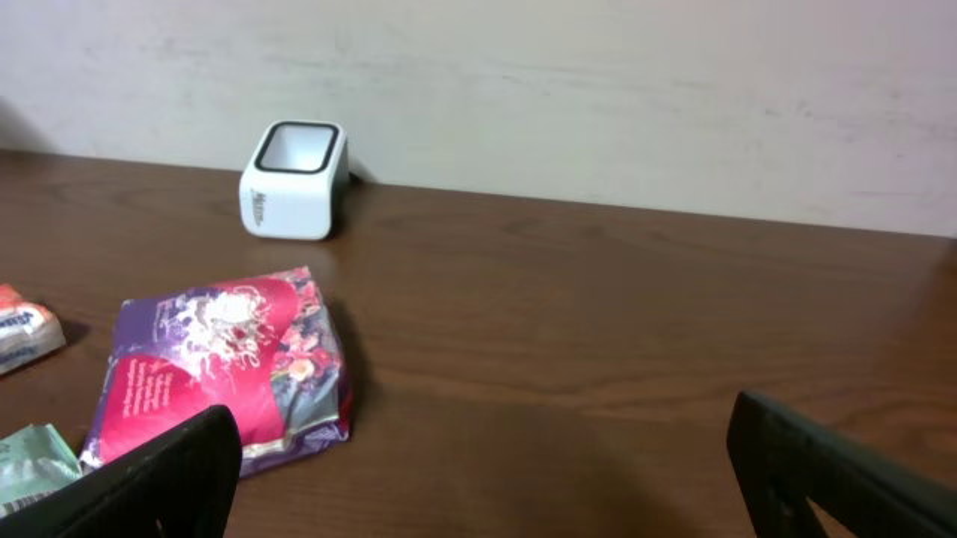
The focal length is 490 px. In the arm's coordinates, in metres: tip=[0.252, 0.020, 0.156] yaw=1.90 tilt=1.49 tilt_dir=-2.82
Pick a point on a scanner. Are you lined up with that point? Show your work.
Scanner: pixel (293, 178)
Going straight down, the gripper lands: below the picture
Error right in the picture ≈ -0.167 m
Error up in the picture ≈ 0.376 m
Picture right, in the arm's axes = (cos(yaw), sin(yaw)) = (cos(1.90), sin(1.90)) = (-0.323, 0.946)
Picture up, in the arm's axes = (-sin(yaw), cos(yaw)) = (-0.946, -0.323)
Move = error right * picture right + error up * picture up = -0.167 * (-0.323, 0.946) + 0.376 * (-0.946, -0.323) = (-0.302, -0.279) m
New position = tip + move = (0.252, 0.020) + (-0.302, -0.279) = (-0.050, -0.259) m
Length of the move = sqrt((-0.302)^2 + (-0.279)^2) = 0.411 m
Lined up (within 0.02 m)? 0.411 >= 0.02, so no
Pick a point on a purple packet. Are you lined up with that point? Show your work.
Purple packet: pixel (225, 372)
Going straight down, the gripper lands: below the picture
Error right in the picture ≈ -0.121 m
Error up in the picture ≈ 0.120 m
Picture right, in the arm's axes = (cos(yaw), sin(yaw)) = (cos(1.90), sin(1.90)) = (-0.323, 0.946)
Picture up, in the arm's axes = (-sin(yaw), cos(yaw)) = (-0.946, -0.323)
Move = error right * picture right + error up * picture up = -0.121 * (-0.323, 0.946) + 0.120 * (-0.946, -0.323) = (-0.074, -0.153) m
New position = tip + move = (0.252, 0.020) + (-0.074, -0.153) = (0.178, -0.133) m
Length of the move = sqrt((-0.074)^2 + (-0.153)^2) = 0.170 m
Lined up (within 0.02 m)? 0.170 >= 0.02, so no
